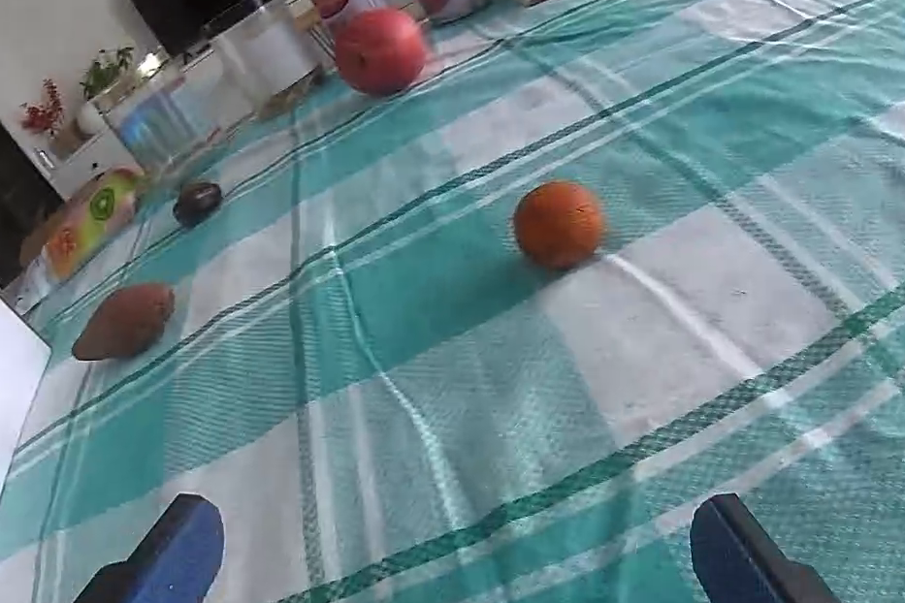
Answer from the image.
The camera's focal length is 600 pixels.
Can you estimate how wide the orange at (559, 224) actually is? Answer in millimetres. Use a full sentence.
A gripper closing on the orange at (559, 224) needs an opening of about 33 mm.
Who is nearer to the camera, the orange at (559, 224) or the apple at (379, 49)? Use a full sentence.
Between the apple at (379, 49) and the orange at (559, 224), the nearer to the camera turns out to be the orange.
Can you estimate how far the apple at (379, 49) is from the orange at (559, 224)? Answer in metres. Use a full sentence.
The distance from the orange at (559, 224) to the apple at (379, 49) is 0.26 m.
